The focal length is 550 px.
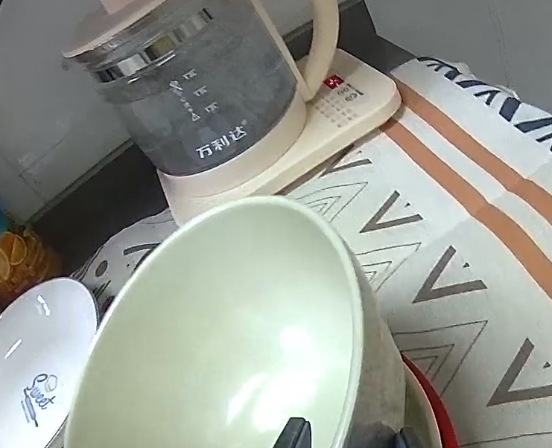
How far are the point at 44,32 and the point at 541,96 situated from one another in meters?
0.662

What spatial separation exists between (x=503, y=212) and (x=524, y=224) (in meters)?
0.018

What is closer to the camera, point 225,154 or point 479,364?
point 479,364

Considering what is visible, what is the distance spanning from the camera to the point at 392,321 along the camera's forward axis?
321 mm

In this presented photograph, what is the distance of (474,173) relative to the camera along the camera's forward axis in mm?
377

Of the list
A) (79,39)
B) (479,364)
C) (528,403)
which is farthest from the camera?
(79,39)

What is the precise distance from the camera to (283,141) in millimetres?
447

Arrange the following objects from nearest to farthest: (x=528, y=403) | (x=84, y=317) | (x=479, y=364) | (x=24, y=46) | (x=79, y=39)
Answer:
(x=528, y=403)
(x=479, y=364)
(x=79, y=39)
(x=84, y=317)
(x=24, y=46)

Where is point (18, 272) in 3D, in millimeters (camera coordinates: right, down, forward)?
(-258, 41, 512)

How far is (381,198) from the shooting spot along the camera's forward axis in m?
0.402

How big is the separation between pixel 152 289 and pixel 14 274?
36.7cm

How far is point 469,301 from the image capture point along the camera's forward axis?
1.002ft

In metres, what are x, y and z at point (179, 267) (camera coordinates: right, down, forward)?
(-0.037, 0.016, 0.210)

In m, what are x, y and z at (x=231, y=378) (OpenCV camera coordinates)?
(-0.018, 0.059, 0.209)

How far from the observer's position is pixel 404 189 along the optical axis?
0.398 metres

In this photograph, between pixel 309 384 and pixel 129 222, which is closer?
pixel 309 384

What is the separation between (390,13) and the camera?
60.1 centimetres

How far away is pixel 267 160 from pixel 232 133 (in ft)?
0.136

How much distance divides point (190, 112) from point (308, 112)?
12.3cm

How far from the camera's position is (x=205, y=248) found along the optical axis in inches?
8.14

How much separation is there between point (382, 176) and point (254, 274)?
9.36 inches

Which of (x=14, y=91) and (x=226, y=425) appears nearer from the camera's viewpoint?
(x=226, y=425)

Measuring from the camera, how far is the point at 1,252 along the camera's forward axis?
0.495 m
